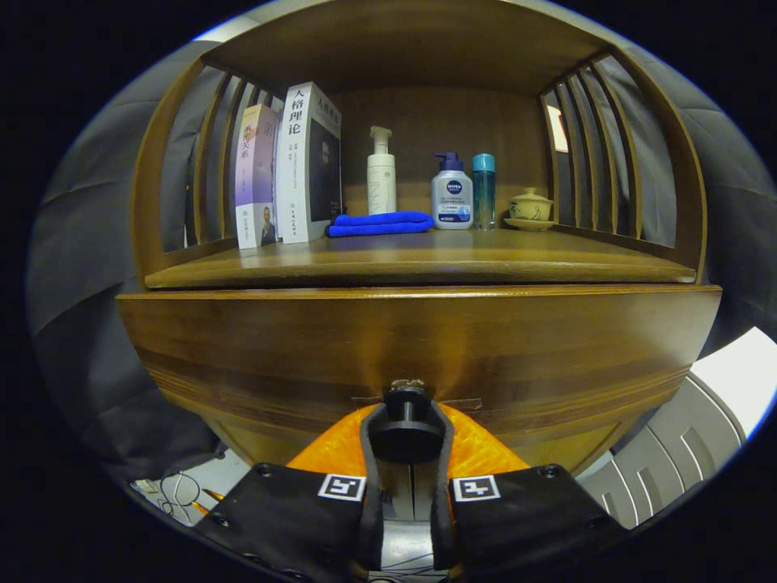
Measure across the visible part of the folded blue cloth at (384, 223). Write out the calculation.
Real size ≈ 13.3 cm
Edge pixels: (328, 226), (433, 221)
Size in pixels = sqrt((433 - 328)^2 + (226 - 221)^2) = 105 px
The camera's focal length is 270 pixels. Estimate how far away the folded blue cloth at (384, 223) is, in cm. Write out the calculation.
Depth = focal length * real size / size in pixels = 270 * 13.3 / 105 = 34.2 cm
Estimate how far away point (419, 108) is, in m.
0.39
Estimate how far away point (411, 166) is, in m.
0.43
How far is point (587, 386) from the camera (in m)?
0.15
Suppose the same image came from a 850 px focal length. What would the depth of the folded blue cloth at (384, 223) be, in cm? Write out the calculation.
Depth = focal length * real size / size in pixels = 850 * 13.3 / 105 = 107.7 cm
